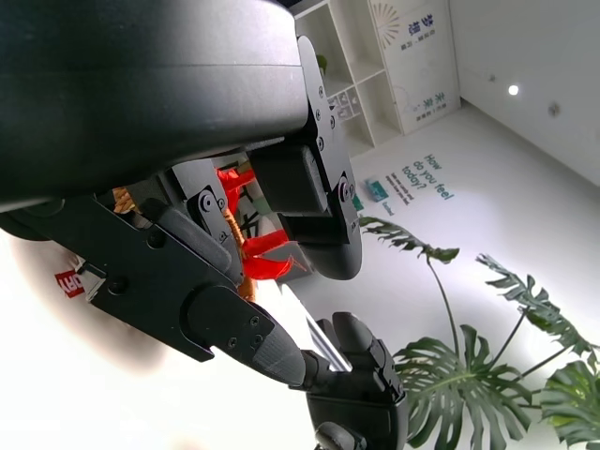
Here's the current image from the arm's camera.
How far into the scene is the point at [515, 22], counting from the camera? about 113 in
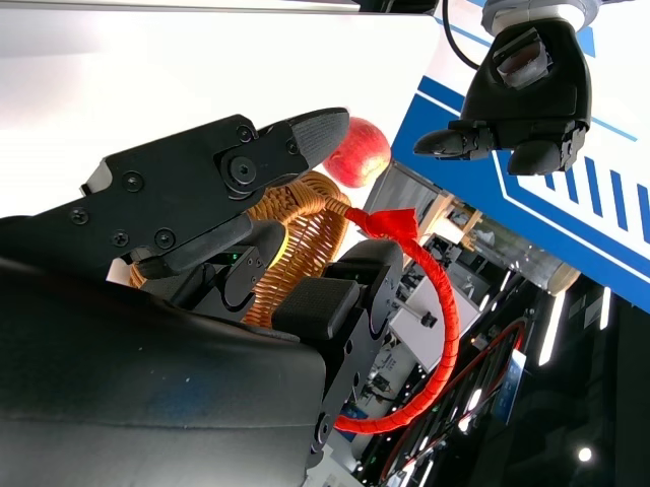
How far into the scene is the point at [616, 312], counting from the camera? about 152 in
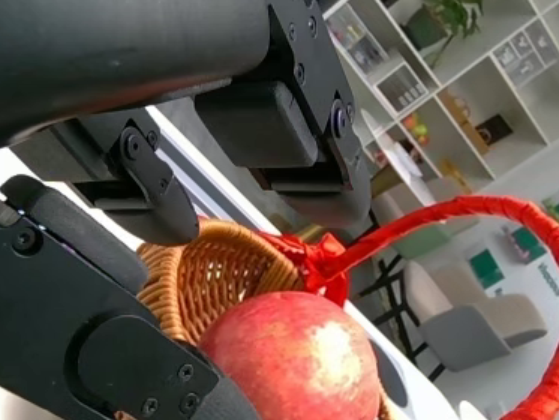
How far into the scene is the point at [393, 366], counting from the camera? about 27 in
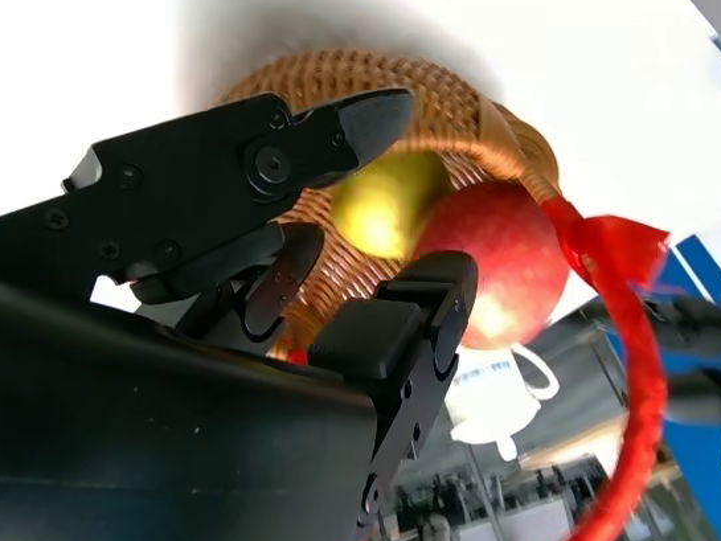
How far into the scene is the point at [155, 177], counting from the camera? about 3 in
